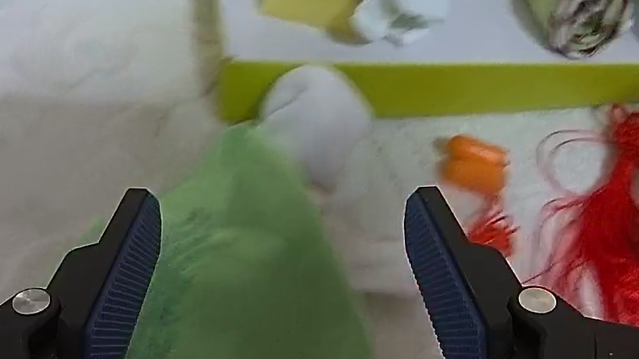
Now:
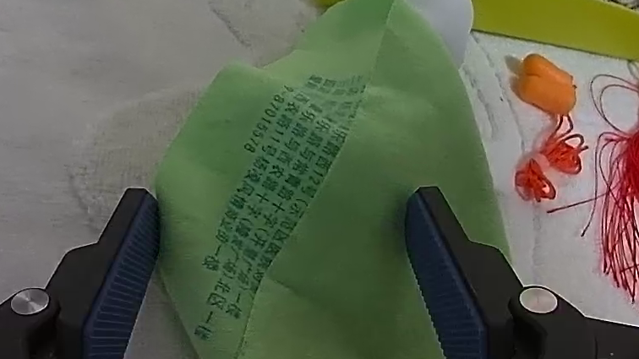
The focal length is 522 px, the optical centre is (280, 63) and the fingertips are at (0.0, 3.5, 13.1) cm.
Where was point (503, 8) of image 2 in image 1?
[424, 92]
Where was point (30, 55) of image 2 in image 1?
out of view
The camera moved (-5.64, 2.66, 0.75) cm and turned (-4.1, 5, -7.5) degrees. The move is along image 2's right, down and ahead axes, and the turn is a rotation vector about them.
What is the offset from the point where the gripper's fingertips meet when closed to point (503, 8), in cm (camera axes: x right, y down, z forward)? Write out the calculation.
Same point in image 1: (424, 92)
Lens distortion: too large to triangulate
Estimated depth ≈ 20.2 cm
Right of the camera ≈ 9.3 cm
Down from the camera ≈ -2.3 cm
From the fingertips = (right, down, depth) − fingertips = (9.3, -2.3, 20.2) − (0.0, 3.5, 13.1) = (9.3, -5.8, 7.1) cm
Between the fingers? no
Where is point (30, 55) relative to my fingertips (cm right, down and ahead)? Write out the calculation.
Same point in image 1: out of view, so can't triangulate
Estimated depth ≈ 14.8 cm
Right of the camera ≈ -7.7 cm
Down from the camera ≈ -0.3 cm
From the fingertips = (right, down, depth) − fingertips = (-7.7, -0.3, 14.8) − (0.0, 3.5, 13.1) = (-7.7, -3.8, 1.7) cm
Between the fingers? no
